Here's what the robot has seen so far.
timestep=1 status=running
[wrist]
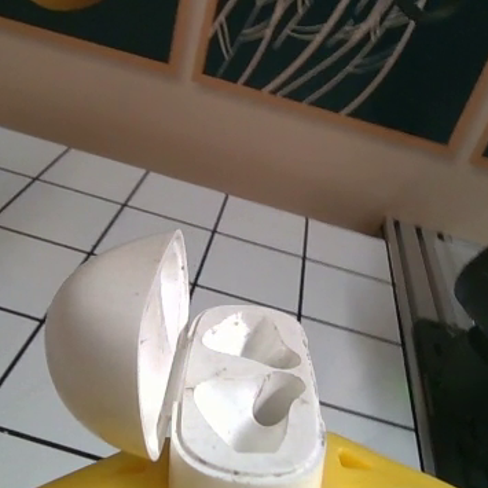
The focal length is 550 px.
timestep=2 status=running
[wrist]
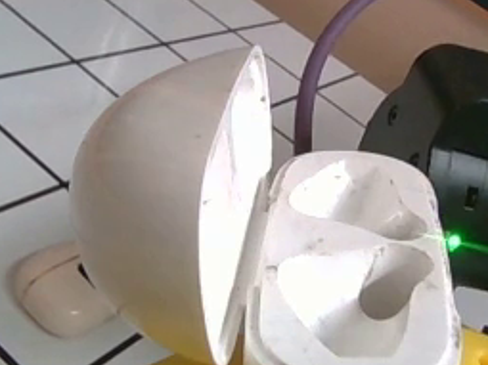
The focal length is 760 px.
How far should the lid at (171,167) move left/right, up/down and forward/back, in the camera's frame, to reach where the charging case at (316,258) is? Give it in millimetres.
right: 13 mm; down: 10 mm; forward: 8 mm
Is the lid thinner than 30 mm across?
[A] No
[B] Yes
B
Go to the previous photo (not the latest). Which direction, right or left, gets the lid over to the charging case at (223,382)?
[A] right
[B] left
A
